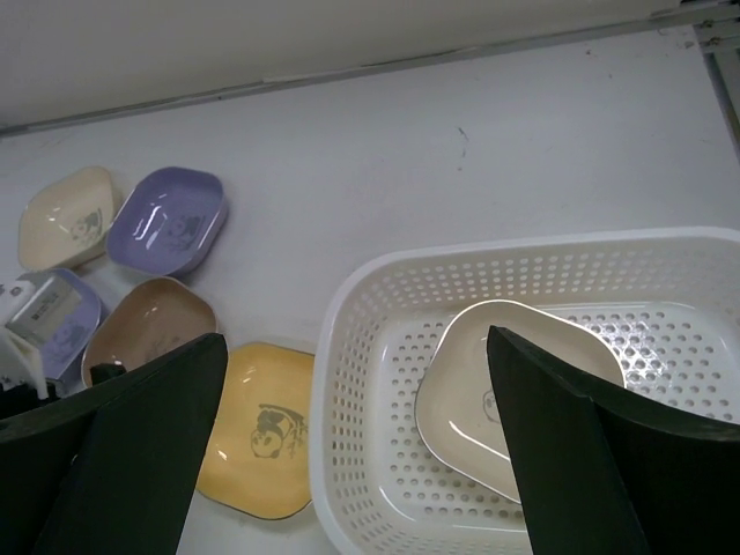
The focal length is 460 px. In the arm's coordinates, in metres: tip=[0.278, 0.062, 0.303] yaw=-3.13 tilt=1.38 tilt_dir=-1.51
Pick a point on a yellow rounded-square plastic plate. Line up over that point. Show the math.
Yellow rounded-square plastic plate: pixel (256, 463)
Spot straight below the gripper: (448, 453)
Gap right in the picture ≈ -0.182 m
Gap up in the picture ≈ 0.001 m
Picture right, in the arm's axes = (cos(yaw), sin(yaw)) = (cos(-3.13), sin(-3.13)) = (-1.000, -0.012)
Picture up, in the arm's axes = (-sin(yaw), cos(yaw)) = (0.012, -1.000)
Move = gap right × picture right + gap up × picture up = -0.182 × (-1.000, -0.012) + 0.001 × (0.012, -1.000) = (0.182, 0.001) m
New position = tip + move = (0.278, 0.062) + (0.182, 0.001) = (0.460, 0.063) m
Length of the move = √(0.182² + 0.001²) = 0.182 m
Lined up already (within 0.02 m)? 0.182 ≥ 0.02, so no
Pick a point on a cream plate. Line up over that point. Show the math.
Cream plate: pixel (458, 422)
Spot straight below the gripper: (448, 453)
Gap right in the picture ≈ 0.009 m
Gap up in the picture ≈ 0.025 m
Picture right, in the arm's axes = (cos(yaw), sin(yaw)) = (cos(-3.13), sin(-3.13)) = (-1.000, -0.012)
Picture up, in the arm's axes = (-sin(yaw), cos(yaw)) = (0.012, -1.000)
Move = gap right × picture right + gap up × picture up = 0.009 × (-1.000, -0.012) + 0.025 × (0.012, -1.000) = (-0.009, -0.025) m
New position = tip + move = (0.278, 0.062) + (-0.009, -0.025) = (0.269, 0.037) m
Length of the move = √((-0.009)² + (-0.025)²) = 0.027 m
Lined up already (within 0.02 m)? 0.027 ≥ 0.02, so no
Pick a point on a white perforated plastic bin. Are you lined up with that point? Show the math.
White perforated plastic bin: pixel (656, 291)
Spot straight below the gripper: (448, 453)
Gap right in the picture ≈ 0.187 m
Gap up in the picture ≈ 0.120 m
Picture right, in the arm's axes = (cos(yaw), sin(yaw)) = (cos(-3.13), sin(-3.13)) = (-1.000, -0.012)
Picture up, in the arm's axes = (-sin(yaw), cos(yaw)) = (0.012, -1.000)
Move = gap right × picture right + gap up × picture up = 0.187 × (-1.000, -0.012) + 0.120 × (0.012, -1.000) = (-0.186, -0.122) m
New position = tip + move = (0.278, 0.062) + (-0.186, -0.122) = (0.092, -0.060) m
Length of the move = √((-0.186)² + (-0.122)²) = 0.222 m
Lined up (within 0.02 m)? 0.222 ≥ 0.02, so no
